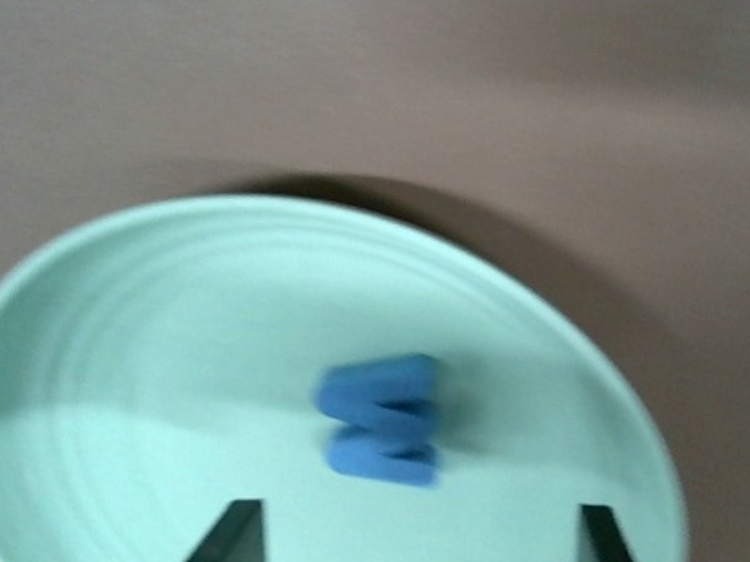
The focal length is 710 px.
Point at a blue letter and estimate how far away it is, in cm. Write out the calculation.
Pixel: (382, 420)
Endpoints: (338, 420), (437, 420)
Apparent size = 437 - 338 = 99 px
Real size ≈ 2.6 cm
Depth = focal length · real size / apparent size = 710 · 2.6 / 99 = 18.6 cm
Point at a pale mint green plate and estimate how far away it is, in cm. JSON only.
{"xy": [95, 371], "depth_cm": 19.2}
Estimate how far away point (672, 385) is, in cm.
18.4
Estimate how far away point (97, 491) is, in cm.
21.2
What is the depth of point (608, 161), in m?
0.16
